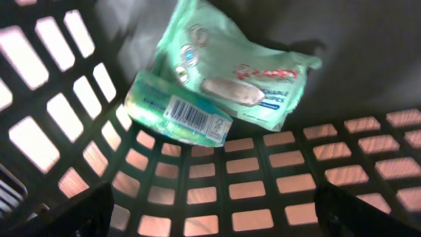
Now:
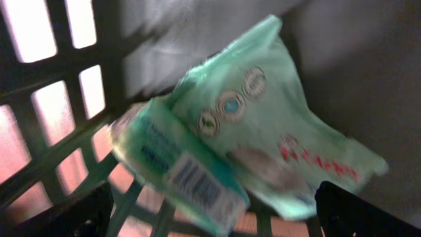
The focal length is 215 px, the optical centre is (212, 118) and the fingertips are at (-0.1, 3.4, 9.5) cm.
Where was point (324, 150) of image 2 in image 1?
[269, 66]
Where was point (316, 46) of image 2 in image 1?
out of view
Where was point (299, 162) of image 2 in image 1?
[252, 78]
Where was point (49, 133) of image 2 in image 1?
[90, 114]
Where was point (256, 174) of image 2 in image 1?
[229, 99]
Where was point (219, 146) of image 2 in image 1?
[194, 86]
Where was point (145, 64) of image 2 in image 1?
[131, 54]
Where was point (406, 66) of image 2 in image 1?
out of view
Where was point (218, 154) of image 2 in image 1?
[197, 93]
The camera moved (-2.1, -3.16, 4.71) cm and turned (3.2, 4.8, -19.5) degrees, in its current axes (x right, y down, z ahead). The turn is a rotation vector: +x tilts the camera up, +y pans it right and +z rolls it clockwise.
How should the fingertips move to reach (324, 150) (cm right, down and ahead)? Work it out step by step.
In image 1: (269, 66)
Lens distortion: small
Without the rotation = (269, 66) rotated by (-3.2, -4.8, 19.5) degrees = (262, 98)
Parallax in x = 262 − 324 = -62 px
Pixels from centre = 262 − 212 = 50 px
Depth = (focal length × move right − pixels from centre × move ahead) / parallax = (215 × (-2.1) − 50 × 4.71) / (-62) = (-451.5 − 235.5) / (-62) = -687 / (-62) = 11.1 cm
Right of the camera = (x − centre x) × depth / focal length = (324 − 212) × 11.1 / 215 = 5.8 cm
Down from the camera = (y − centre y) × depth / focal length = (150 − 118) × 11.1 / 215 = 1.7 cm
Offset = (right, down, depth) − fingertips = (5.8, 1.7, 11.1) − (-0.1, 3.4, 9.5) = (5.9, -1.7, 1.6) cm
Between the fingers? no
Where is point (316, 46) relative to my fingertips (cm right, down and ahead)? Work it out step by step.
In image 1: out of view, so can't triangulate
Estimated depth ≈ 10.8 cm
Right of the camera = (x − centre x) × depth / focal length = (316 − 212) × 10.8 / 215 = 5.2 cm
Down from the camera = (y − centre y) × depth / focal length = (46 − 118) × 10.8 / 215 = -3.6 cm
Offset = (right, down, depth) − fingertips = (5.2, -3.6, 10.8) − (-0.1, 3.4, 9.5) = (5.3, -7.0, 1.3) cm
Between the fingers? no
